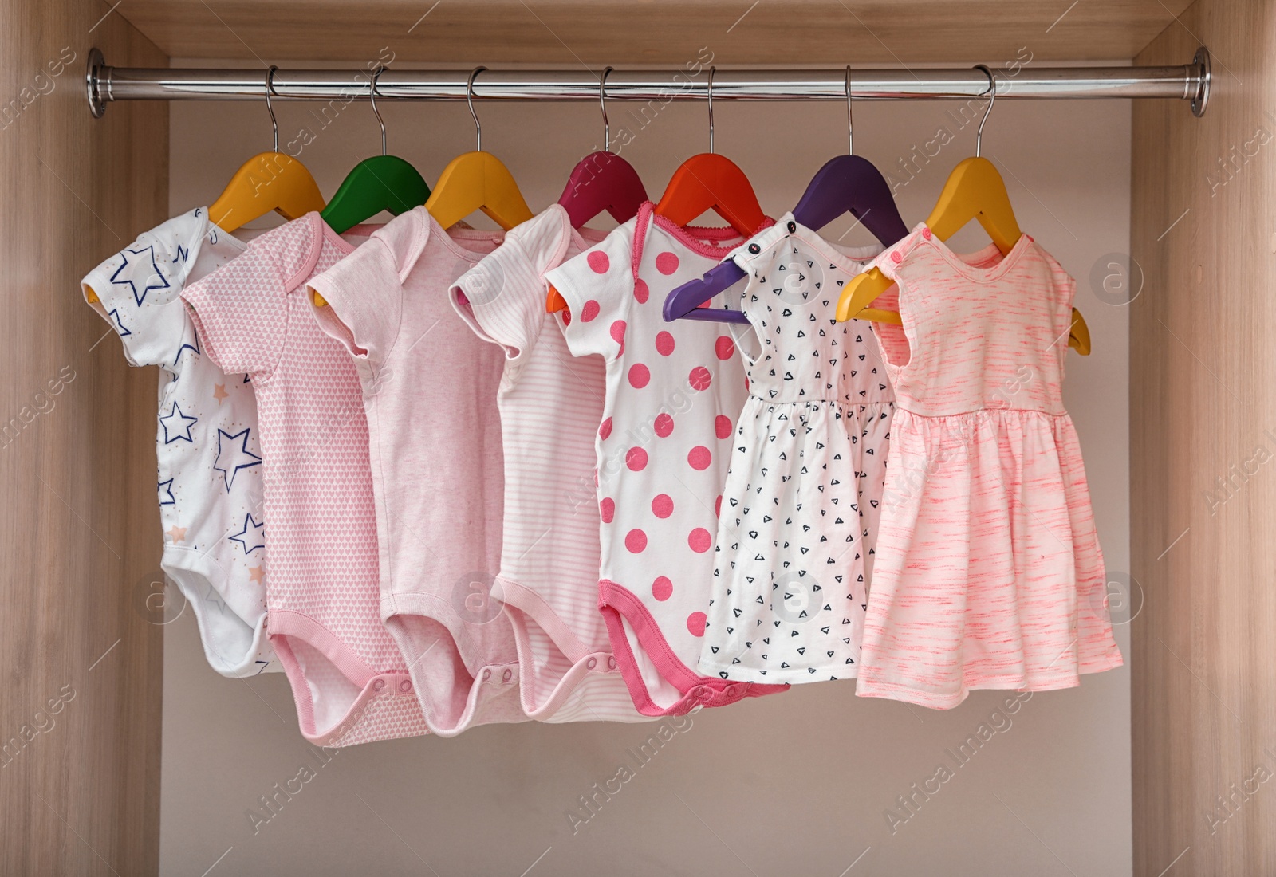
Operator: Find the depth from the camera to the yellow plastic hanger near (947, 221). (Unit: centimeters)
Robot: 104.7 centimeters
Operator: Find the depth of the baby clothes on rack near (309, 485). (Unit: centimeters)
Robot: 106.1 centimeters
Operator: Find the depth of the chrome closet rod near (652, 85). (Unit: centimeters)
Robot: 109.8 centimeters
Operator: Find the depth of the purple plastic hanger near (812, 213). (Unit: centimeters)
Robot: 106.7 centimeters
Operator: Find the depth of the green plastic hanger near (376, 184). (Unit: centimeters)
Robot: 110.4 centimeters
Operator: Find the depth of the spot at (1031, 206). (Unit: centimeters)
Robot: 132.3 centimeters
